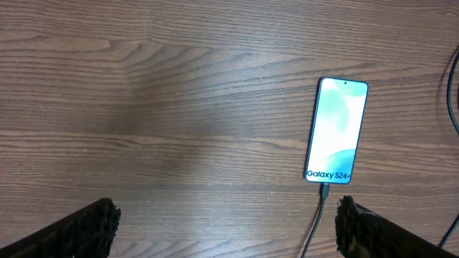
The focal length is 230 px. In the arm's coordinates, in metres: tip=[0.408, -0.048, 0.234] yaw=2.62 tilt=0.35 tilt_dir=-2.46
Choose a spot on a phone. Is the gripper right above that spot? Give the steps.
Phone: at (341, 93)
Going straight down, the gripper lands at: (207, 131)
Error right in the picture ≈ 0.193 m
Error up in the picture ≈ 0.055 m
Picture right, in the arm's axes = (cos(yaw), sin(yaw)) = (cos(2.62), sin(2.62)) = (-0.867, 0.498)
Picture up, in the arm's axes = (-sin(yaw), cos(yaw)) = (-0.498, -0.867)
Move = error right * picture right + error up * picture up = 0.193 * (-0.867, 0.498) + 0.055 * (-0.498, -0.867) = (-0.195, 0.048) m
Goal = tip + move = (0.408, -0.048) + (-0.195, 0.048) = (0.213, 0.000) m
Length of the move = sqrt((-0.195)^2 + 0.048^2) = 0.201 m
Lined up (within 0.02 m)? 0.201 >= 0.02, so no
